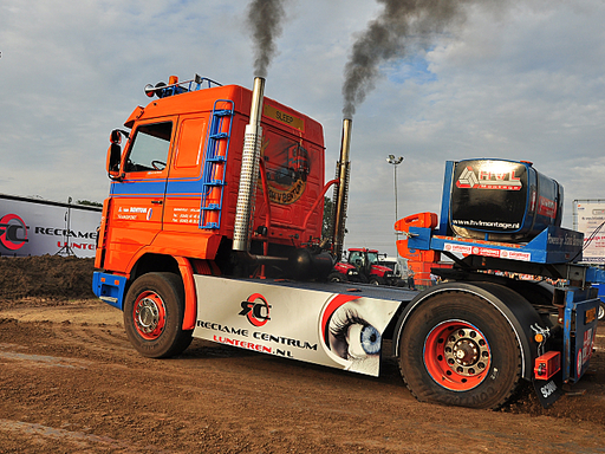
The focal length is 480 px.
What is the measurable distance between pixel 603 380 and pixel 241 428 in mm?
4630

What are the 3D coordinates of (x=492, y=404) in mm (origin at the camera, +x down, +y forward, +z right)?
(1609, 4431, 1717)

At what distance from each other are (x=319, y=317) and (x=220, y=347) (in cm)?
323

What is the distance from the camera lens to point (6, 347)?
7117 millimetres

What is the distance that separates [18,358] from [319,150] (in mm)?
5287

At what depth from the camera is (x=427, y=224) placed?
5.28 meters

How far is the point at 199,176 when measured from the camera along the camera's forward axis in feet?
21.3

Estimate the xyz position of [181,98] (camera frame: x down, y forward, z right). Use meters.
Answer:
(-1.87, 7.00, -1.77)

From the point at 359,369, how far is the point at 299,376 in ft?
3.75

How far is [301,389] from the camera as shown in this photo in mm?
5367

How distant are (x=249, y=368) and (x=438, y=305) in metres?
2.90

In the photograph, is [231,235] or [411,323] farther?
[231,235]

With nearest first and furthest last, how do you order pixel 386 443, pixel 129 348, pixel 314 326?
1. pixel 386 443
2. pixel 314 326
3. pixel 129 348

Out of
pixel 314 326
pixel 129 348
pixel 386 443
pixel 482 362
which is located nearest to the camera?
pixel 386 443

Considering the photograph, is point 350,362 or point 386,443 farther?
point 350,362

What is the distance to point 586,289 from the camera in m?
5.11

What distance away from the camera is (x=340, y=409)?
4580 millimetres

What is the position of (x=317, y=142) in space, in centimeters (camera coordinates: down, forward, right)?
(-140, 798, 24)

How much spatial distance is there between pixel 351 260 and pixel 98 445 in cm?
2388

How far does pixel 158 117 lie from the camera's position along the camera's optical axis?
7.17 metres

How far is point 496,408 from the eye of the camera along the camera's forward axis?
4420 millimetres

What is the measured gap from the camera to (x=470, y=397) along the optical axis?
178 inches

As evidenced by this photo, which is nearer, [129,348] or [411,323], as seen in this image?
[411,323]
